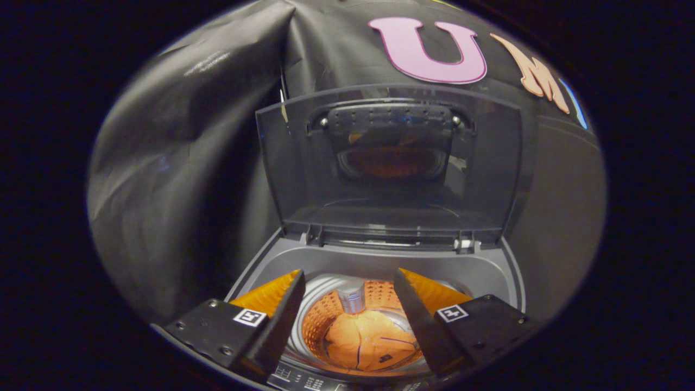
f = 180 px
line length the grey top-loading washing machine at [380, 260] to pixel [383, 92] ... 249 mm
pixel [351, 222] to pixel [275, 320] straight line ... 213 mm
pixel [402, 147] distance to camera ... 188 mm
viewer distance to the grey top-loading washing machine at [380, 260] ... 240 mm
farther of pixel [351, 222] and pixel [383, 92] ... pixel [351, 222]
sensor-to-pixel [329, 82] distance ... 346 mm
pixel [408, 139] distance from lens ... 179 mm
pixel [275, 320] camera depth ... 68 mm
